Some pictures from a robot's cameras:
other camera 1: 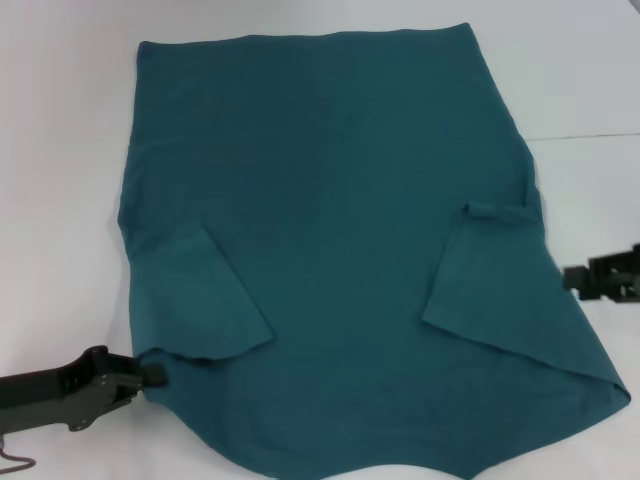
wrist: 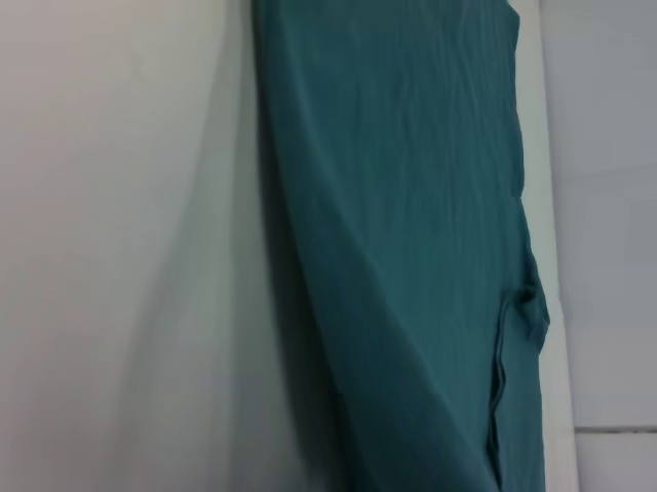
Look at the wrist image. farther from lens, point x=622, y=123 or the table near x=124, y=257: point x=622, y=123
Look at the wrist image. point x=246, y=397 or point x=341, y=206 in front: point x=246, y=397
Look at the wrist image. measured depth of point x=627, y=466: 79.0 centimeters
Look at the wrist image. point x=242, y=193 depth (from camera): 20.8 centimeters
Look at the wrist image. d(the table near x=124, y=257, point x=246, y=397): 6.3 centimeters
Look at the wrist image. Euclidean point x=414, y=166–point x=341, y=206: 12.3 centimeters
